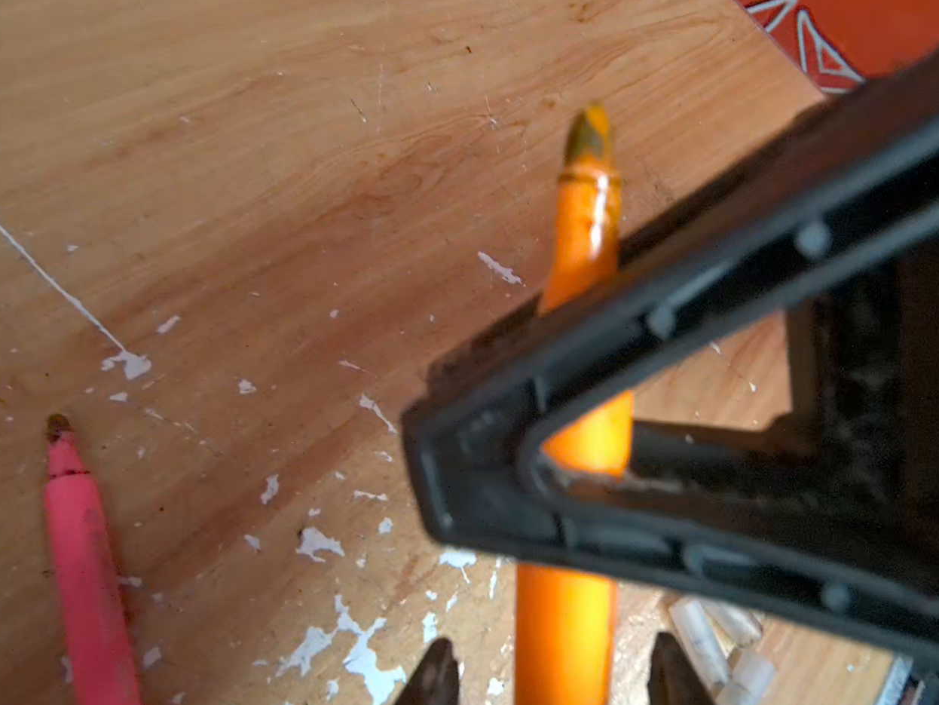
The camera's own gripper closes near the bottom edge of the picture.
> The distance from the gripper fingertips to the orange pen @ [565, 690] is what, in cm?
1.3
